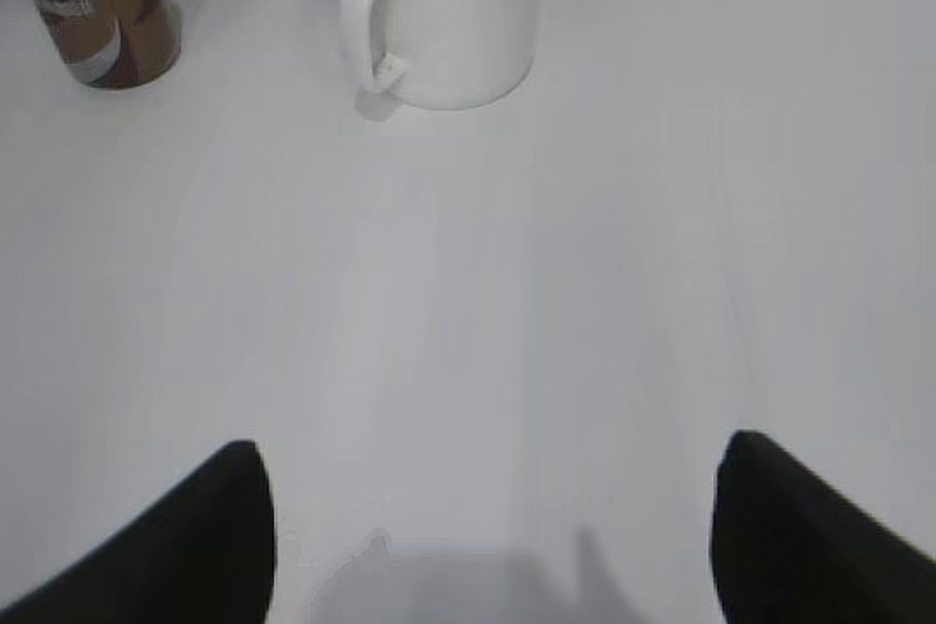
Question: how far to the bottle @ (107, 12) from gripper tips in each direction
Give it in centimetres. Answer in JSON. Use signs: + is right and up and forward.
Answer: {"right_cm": -17.5, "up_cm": 4.2, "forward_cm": 32.6}

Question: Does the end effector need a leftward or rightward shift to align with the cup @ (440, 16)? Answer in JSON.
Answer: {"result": "left"}

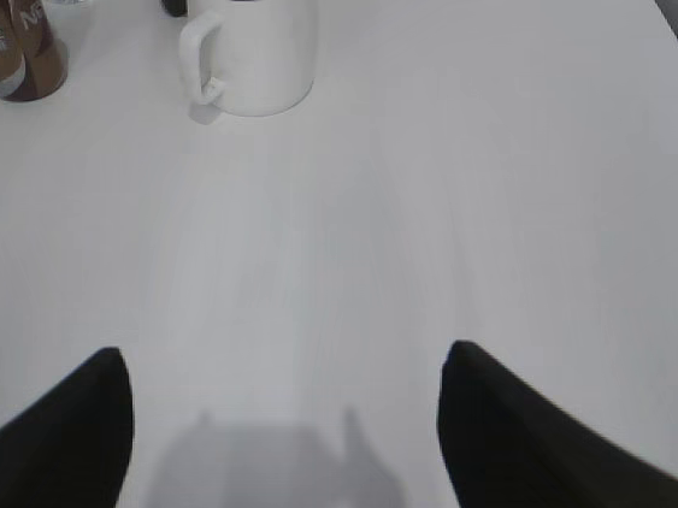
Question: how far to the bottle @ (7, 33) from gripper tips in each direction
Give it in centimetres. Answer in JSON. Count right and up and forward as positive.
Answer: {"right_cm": -17.6, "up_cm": 5.2, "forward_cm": 31.9}

